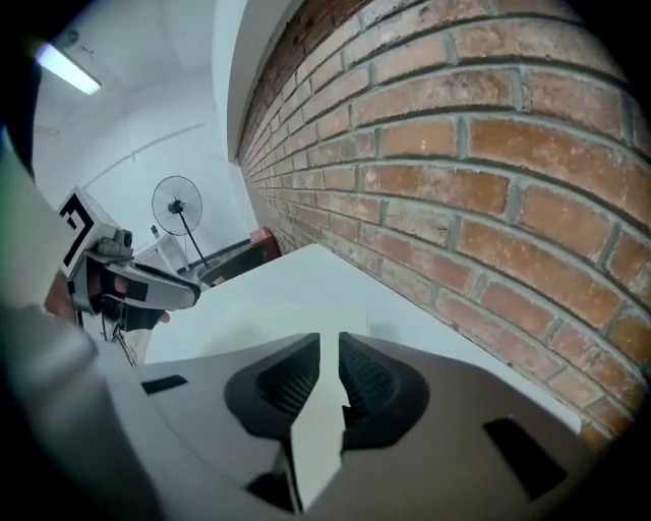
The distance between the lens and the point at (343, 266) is 41.7 centimetres.
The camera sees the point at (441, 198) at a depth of 16.2 centimetres.
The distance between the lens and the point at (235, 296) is 38.0 centimetres.
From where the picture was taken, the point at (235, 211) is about 226.2 centimetres away.
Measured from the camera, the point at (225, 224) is 227.9 centimetres away.
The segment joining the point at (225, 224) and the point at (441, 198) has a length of 287.5 centimetres.
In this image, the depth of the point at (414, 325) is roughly 24.1 centimetres.
